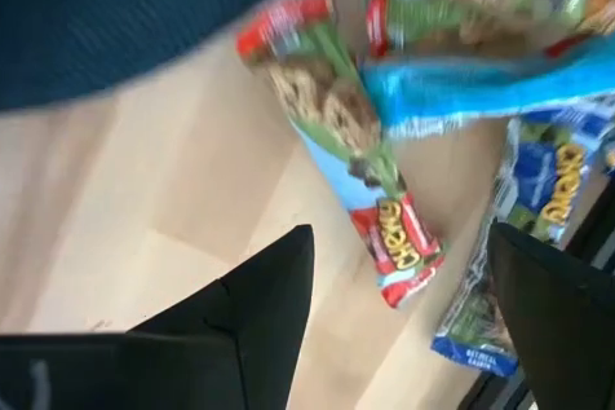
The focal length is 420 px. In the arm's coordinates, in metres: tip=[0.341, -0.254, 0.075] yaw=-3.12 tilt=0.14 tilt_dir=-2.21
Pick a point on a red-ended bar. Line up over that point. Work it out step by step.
Red-ended bar: pixel (349, 139)
Spot straight below the gripper: (384, 183)
Gap right in the image ≈ -0.014 m
Gap up in the image ≈ 0.018 m
Image right, in the arm's axes = (cos(yaw), sin(yaw)) = (cos(-3.12), sin(-3.12)) = (-1.000, -0.022)
Image up, in the arm's axes = (-sin(yaw), cos(yaw)) = (0.022, -1.000)
Move = gap right * image right + gap up * image up = -0.014 * (-1.000, -0.022) + 0.018 * (0.022, -1.000) = (0.014, -0.018) m
Goal = tip + move = (0.341, -0.254) + (0.014, -0.018) = (0.355, -0.272) m
Length of the move = sqrt(0.014^2 + (-0.018)^2) = 0.023 m
Lined up already (within 0.02 m)? 0.023 >= 0.02, so no
